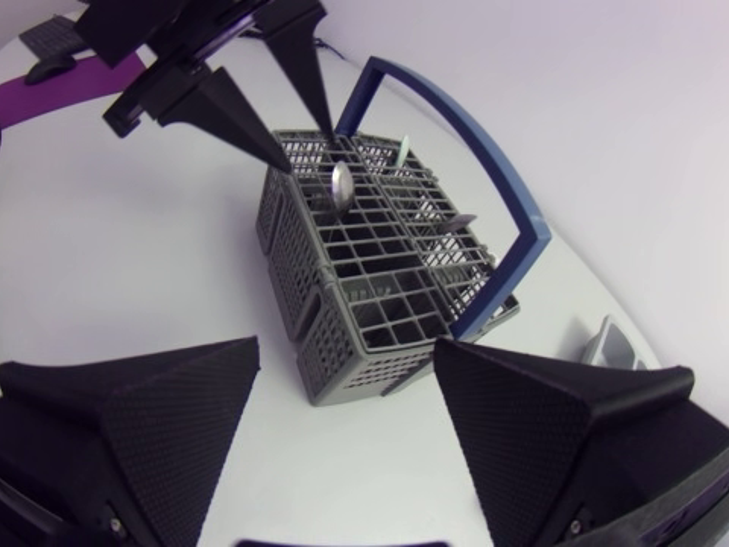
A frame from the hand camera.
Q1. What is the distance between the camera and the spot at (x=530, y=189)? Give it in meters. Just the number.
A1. 0.676

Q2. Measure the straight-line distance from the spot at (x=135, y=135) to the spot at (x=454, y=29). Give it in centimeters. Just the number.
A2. 68.8

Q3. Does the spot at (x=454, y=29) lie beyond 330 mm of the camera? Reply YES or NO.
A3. YES

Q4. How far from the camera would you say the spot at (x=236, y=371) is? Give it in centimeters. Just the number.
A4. 8.8

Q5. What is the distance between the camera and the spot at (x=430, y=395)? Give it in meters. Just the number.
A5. 0.319

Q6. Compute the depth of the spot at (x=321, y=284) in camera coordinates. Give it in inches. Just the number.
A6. 8.8

